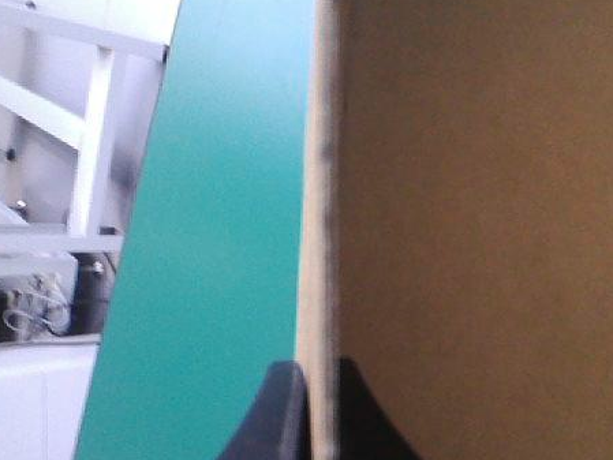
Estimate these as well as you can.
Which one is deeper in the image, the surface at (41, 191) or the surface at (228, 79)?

the surface at (41, 191)

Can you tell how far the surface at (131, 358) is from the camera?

approximately 22.2 in

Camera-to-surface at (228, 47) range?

approximately 18.8 in

